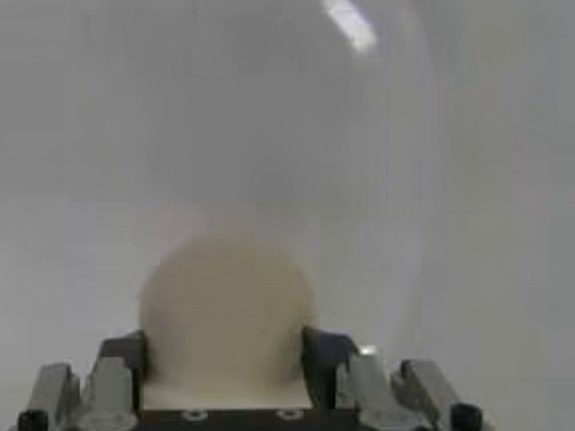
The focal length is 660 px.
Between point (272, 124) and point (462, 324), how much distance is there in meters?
0.167

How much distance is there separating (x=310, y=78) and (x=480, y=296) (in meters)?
0.166

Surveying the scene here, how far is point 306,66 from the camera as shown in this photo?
340mm

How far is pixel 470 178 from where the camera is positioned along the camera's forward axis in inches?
15.42

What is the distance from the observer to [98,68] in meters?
0.298

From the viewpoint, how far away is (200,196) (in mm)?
327

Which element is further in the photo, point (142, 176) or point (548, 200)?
point (548, 200)

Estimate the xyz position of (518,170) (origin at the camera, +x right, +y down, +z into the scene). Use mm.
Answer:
(132, -27, 404)

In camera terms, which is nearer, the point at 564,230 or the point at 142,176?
the point at 142,176

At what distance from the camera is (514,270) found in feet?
1.356

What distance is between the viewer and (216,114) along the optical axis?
325 mm

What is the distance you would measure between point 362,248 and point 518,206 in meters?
0.104

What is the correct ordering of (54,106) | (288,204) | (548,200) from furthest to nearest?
(548,200)
(288,204)
(54,106)

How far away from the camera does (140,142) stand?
1.021 ft

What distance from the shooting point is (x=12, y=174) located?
11.37 inches

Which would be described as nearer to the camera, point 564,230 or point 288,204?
point 288,204

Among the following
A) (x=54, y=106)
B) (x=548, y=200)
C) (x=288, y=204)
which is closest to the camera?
(x=54, y=106)

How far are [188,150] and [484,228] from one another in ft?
0.601

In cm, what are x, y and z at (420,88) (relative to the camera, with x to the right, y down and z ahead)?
(7.1, -6.9, 37.0)

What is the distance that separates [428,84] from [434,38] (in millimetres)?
25

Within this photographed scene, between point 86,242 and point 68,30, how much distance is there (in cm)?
9.9

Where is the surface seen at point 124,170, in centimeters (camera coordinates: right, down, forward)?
(-7.8, -2.2, 31.0)

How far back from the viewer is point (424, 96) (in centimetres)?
37.2
